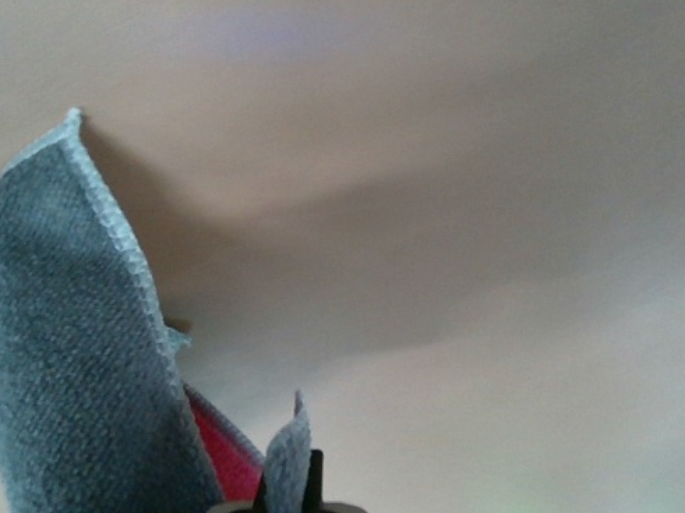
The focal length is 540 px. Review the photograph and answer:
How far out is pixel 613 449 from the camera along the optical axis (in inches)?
12.37

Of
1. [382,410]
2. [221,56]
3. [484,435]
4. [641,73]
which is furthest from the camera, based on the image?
[484,435]

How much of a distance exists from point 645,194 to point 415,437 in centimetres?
15.8

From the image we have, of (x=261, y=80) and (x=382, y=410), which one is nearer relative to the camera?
(x=261, y=80)

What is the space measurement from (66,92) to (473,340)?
7.13 inches

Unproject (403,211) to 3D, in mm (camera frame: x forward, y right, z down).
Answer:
(192, 22, -16)

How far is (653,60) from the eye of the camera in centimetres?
17.0

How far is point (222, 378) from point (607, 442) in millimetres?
226

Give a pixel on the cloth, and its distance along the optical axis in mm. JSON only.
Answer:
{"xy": [66, 368], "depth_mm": 140}

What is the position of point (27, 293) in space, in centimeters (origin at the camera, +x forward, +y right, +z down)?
(14.8, -8.8, 1.0)

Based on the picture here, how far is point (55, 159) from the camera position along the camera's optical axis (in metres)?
0.16

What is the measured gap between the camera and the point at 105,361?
0.14 m

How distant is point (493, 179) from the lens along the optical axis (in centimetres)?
18.9

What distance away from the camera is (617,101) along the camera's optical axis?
0.581 feet

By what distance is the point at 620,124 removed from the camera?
0.599ft

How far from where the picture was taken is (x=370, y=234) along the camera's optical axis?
19.6 centimetres

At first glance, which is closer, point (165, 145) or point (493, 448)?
point (165, 145)

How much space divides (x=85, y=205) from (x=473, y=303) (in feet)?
0.49
